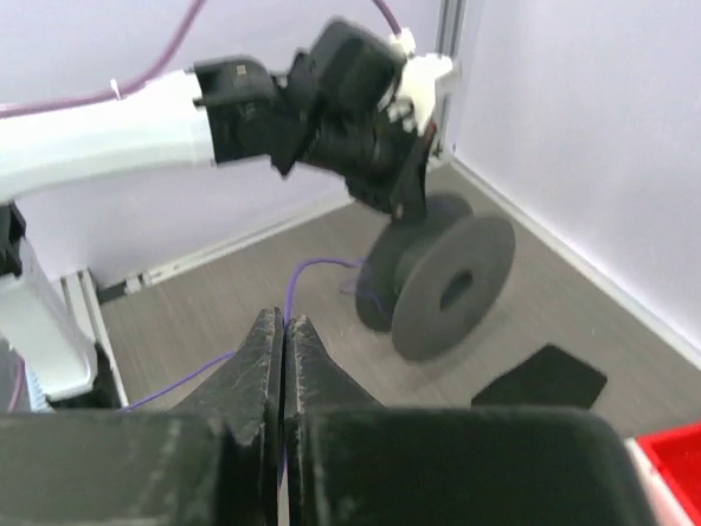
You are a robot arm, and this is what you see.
Pixel column 194, row 224 lies at roughly 917 mm from the camera.
Pixel column 121, row 508 lies at roughly 29 mm from the camera.
Pixel column 65, row 455 lies at roughly 31 mm from the camera.
The camera is separated from pixel column 10, row 491 by 29 mm.
From pixel column 65, row 455 to pixel column 605, row 377 it is 773 mm.
The photo places pixel column 605, row 377 at a depth of 707 mm.
Between pixel column 17, row 267 and pixel column 351, row 319, the lens is nearest to pixel column 17, row 267.
